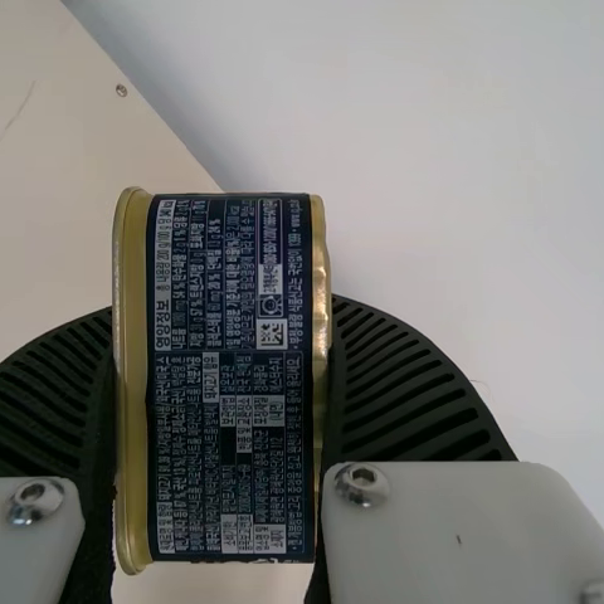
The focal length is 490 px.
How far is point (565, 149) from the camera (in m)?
0.489
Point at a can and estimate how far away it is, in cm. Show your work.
Position in the image: (223, 276)
Edge pixels: (222, 194), (222, 560)
Span in the image = 560 - 194 = 366 px
True span ≈ 7.8 cm
Depth = focal length × true span / span in the image = 490 × 7.8 / 366 = 10.4 cm
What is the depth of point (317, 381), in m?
0.103
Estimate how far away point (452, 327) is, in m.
0.762
